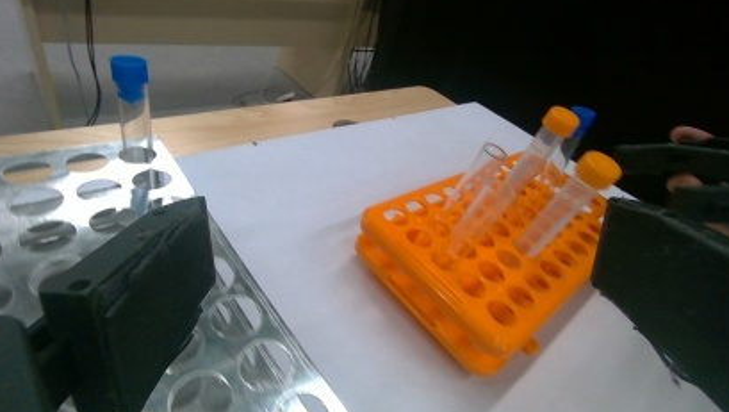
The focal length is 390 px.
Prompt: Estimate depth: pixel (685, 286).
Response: 0.07 m.

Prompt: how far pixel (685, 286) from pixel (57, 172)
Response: 0.24 m.

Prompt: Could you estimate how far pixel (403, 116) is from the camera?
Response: 0.51 m.

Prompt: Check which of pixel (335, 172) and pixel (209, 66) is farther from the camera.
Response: Pixel (209, 66).

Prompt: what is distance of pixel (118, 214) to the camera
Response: 0.17 m.

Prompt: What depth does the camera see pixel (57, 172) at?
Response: 0.18 m.

